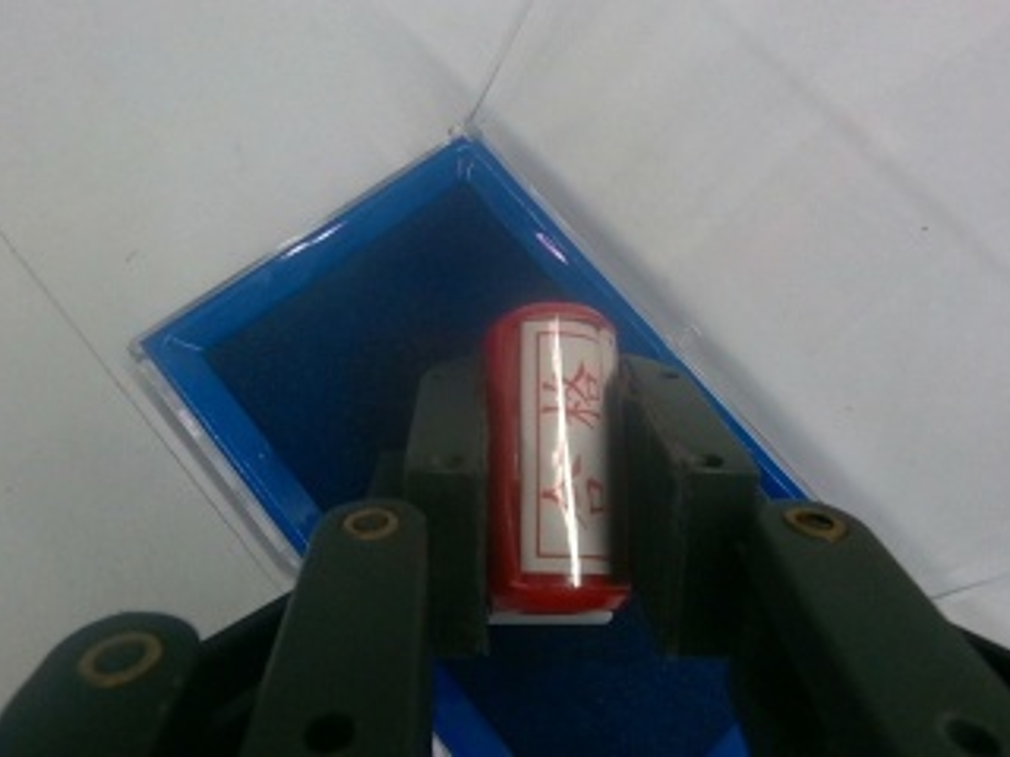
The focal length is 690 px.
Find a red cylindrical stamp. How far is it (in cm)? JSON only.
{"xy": [550, 354], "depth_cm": 9.1}
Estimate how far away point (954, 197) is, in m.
0.185
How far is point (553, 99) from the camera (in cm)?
18.0
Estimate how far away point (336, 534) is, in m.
0.068
